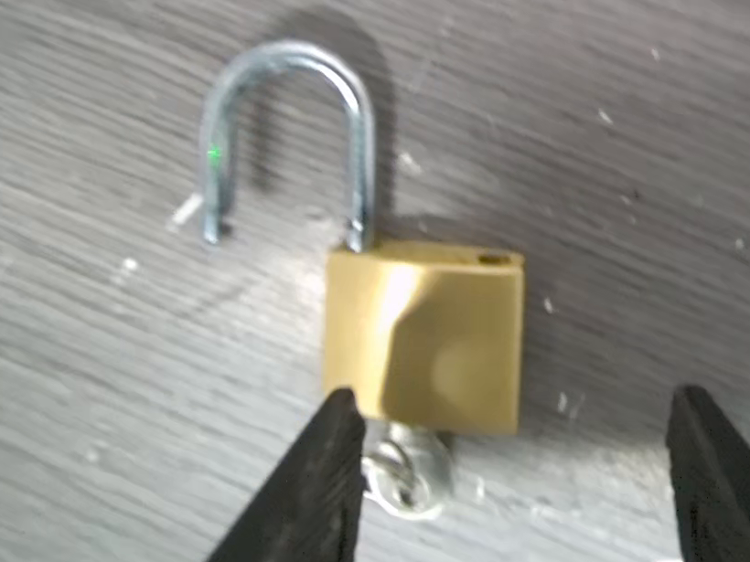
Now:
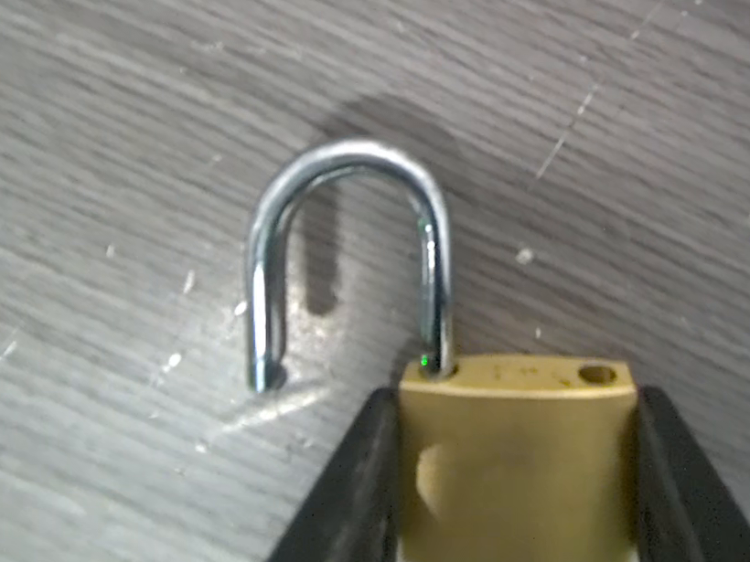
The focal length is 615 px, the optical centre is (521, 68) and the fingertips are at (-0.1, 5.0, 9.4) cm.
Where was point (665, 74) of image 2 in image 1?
out of view
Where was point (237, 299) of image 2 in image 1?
[176, 210]
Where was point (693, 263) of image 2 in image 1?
[552, 158]
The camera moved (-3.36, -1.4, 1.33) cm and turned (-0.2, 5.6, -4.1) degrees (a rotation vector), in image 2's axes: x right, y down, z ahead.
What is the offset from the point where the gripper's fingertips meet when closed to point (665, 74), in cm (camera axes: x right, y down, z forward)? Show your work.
Same point in image 1: out of view, so can't triangulate
Depth ~ 9.6 cm
Right of the camera = (x - centre x) * depth / focal length = (665 - 521) * 9.6 / 615 = 2.2 cm
Down from the camera = (y - centre y) * depth / focal length = (74 - 68) * 9.6 / 615 = 0.1 cm
From the fingertips = (right, down, depth) - fingertips = (2.2, 0.1, 9.6) - (-0.1, 5.0, 9.4) = (2.3, -4.9, 0.2) cm
If I closed now, would that point be between the fingertips? no
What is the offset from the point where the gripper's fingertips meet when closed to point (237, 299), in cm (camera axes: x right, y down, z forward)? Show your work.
Same point in image 1: (176, 210)
Lens distortion: small
Without the rotation = (176, 210) rotated by (0.2, -5.6, 4.1) degrees = (82, 188)
Disparity in x = 82 - 237 = -155 px
Pixels from centre = 82 - 521 = -439 px
Depth = (focal length * move right - pixels from centre * move ahead) / disparity = (615 * (-3.36) - (-439) * 1.33) / (-155) = (-2066.4 - (-583.87)) / (-155) = -1482.53 / (-155) = 9.6 cm
Right of the camera ~ -4.4 cm
Down from the camera ~ 3.4 cm
From the fingertips = (right, down, depth) - fingertips = (-4.4, 3.4, 9.6) - (-0.1, 5.0, 9.4) = (-4.3, -1.6, 0.2) cm
If I closed now, would that point be between the fingertips? maybe
